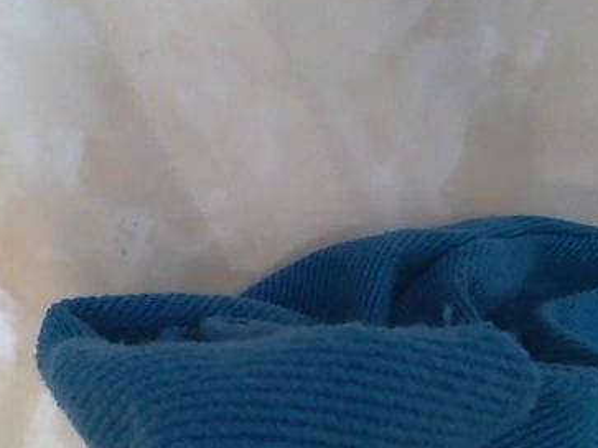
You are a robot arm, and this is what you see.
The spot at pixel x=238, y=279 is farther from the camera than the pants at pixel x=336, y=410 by 6.7 cm.
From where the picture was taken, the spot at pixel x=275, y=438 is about 6.0 cm away.
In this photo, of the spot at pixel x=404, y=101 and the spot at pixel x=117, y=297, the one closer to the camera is the spot at pixel x=117, y=297.
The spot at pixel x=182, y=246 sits 12.6 cm from the camera.
